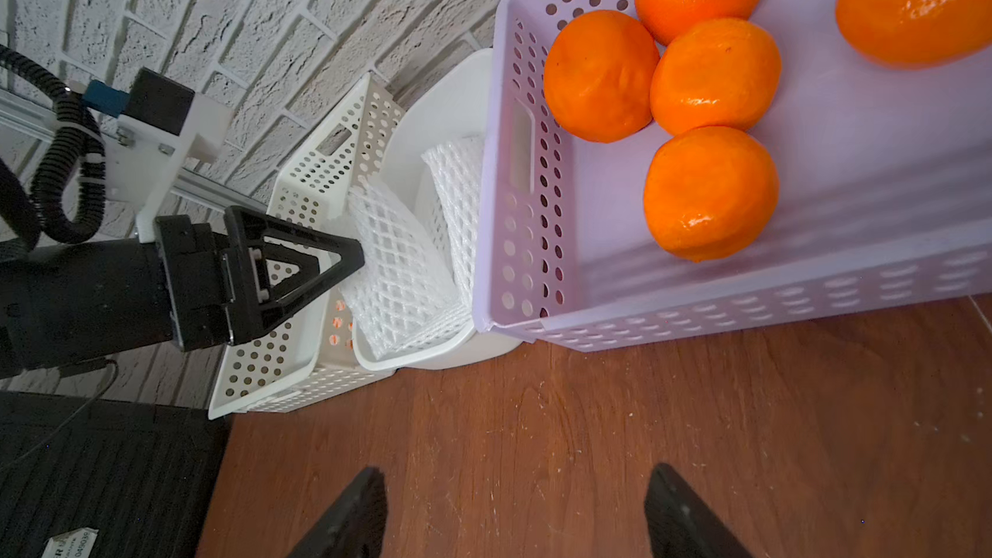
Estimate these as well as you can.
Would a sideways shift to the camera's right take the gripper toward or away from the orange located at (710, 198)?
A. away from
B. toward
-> B
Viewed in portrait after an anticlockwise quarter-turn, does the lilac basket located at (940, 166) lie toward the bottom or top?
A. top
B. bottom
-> A
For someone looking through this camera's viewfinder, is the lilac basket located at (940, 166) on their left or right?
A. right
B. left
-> A
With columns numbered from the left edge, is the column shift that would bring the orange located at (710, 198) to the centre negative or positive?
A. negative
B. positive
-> A
